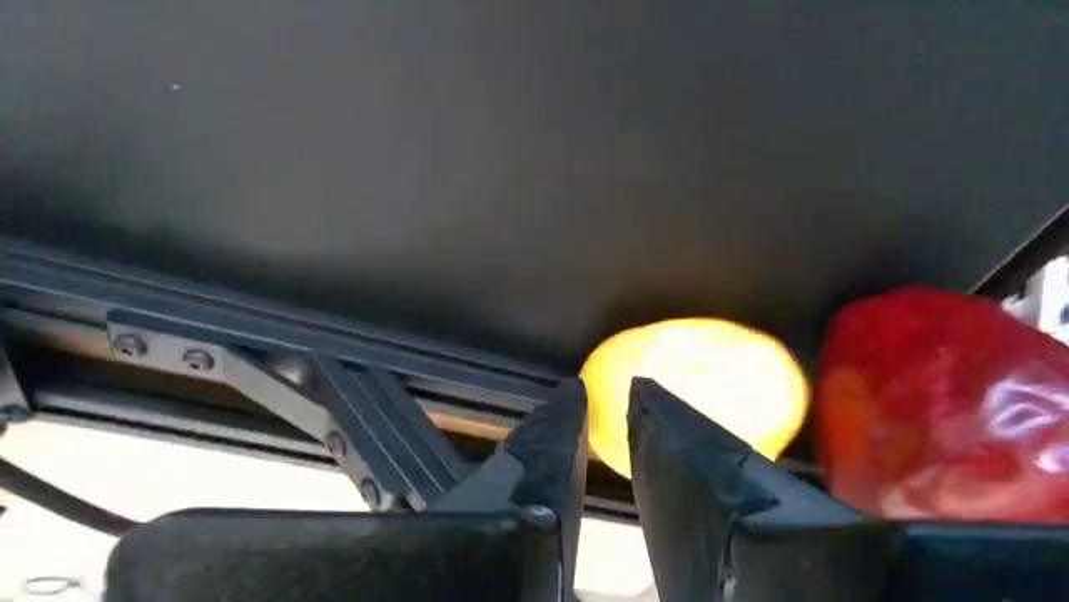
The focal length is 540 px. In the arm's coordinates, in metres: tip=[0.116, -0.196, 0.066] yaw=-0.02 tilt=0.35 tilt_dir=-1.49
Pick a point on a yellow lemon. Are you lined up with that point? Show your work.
Yellow lemon: pixel (719, 362)
Where the gripper would land: (564, 214)
Error right in the picture ≈ 0.048 m
Error up in the picture ≈ -0.037 m
Picture right, in the arm's axes = (cos(yaw), sin(yaw)) = (cos(-0.02), sin(-0.02)) = (1.000, -0.020)
Picture up, in the arm's axes = (-sin(yaw), cos(yaw)) = (0.020, 1.000)
Move = error right · picture right + error up · picture up = 0.048 · (1.000, -0.020) + (-0.037) · (0.020, 1.000) = (0.047, -0.038) m
Goal = tip + move = (0.116, -0.196) + (0.047, -0.038) = (0.163, -0.234) m
Length of the move = √(0.047² + (-0.038)²) = 0.060 m
Lined up (within 0.02 m)? 0.060 ≥ 0.02, so no
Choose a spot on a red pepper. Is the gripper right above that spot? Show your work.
Red pepper: pixel (944, 377)
Where the gripper would land: (564, 214)
Error right in the picture ≈ 0.101 m
Error up in the picture ≈ -0.024 m
Picture right, in the arm's axes = (cos(yaw), sin(yaw)) = (cos(-0.02), sin(-0.02)) = (1.000, -0.020)
Picture up, in the arm's axes = (-sin(yaw), cos(yaw)) = (0.020, 1.000)
Move = error right · picture right + error up · picture up = 0.101 · (1.000, -0.020) + (-0.024) · (0.020, 1.000) = (0.101, -0.026) m
Goal = tip + move = (0.116, -0.196) + (0.101, -0.026) = (0.217, -0.222) m
Length of the move = √(0.101² + (-0.026)²) = 0.104 m
Lined up (within 0.02 m)? 0.104 ≥ 0.02, so no
